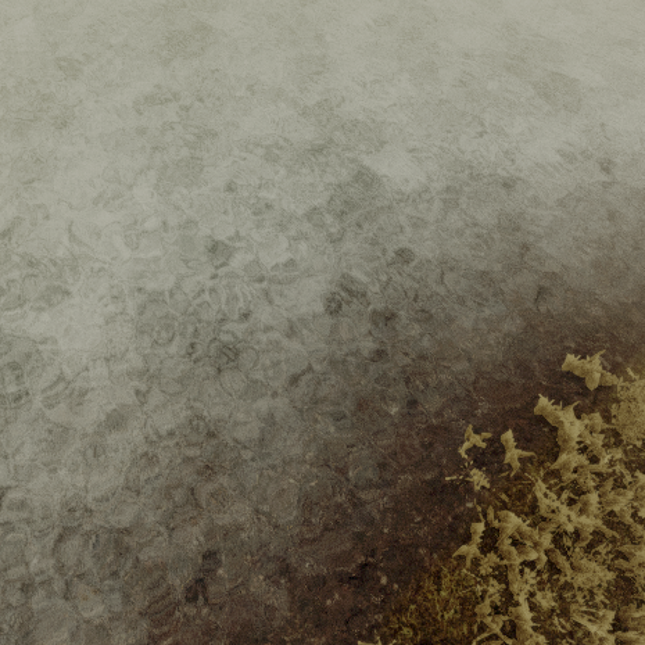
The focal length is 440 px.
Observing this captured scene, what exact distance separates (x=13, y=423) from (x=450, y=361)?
481cm

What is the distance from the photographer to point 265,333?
550cm

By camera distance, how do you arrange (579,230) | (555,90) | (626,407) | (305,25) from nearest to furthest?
(626,407)
(579,230)
(555,90)
(305,25)

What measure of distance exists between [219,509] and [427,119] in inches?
274

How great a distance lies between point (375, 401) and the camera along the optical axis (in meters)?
5.02

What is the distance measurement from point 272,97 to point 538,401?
680 centimetres

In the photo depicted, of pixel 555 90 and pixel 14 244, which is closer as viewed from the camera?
pixel 14 244

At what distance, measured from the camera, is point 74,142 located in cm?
741

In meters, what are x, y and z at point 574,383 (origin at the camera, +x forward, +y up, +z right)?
(5.07, -0.73, 3.03)

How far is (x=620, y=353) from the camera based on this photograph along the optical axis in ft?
17.3

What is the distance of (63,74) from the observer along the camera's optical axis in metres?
8.38

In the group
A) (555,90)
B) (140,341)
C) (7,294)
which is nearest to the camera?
(140,341)

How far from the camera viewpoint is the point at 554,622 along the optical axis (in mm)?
3931

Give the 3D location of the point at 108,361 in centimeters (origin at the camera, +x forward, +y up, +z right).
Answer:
(538, -43, -242)

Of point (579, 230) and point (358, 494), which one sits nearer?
point (358, 494)

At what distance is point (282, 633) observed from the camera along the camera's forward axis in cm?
399

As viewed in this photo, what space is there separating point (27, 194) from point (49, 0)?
5963 mm

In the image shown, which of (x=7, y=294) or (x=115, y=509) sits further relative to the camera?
(x=7, y=294)

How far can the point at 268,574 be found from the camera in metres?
4.22

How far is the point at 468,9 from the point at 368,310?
894cm

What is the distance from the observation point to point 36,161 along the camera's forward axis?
7.18m

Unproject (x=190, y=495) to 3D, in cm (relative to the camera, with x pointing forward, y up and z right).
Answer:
(459, -170, -127)

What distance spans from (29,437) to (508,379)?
5.24m
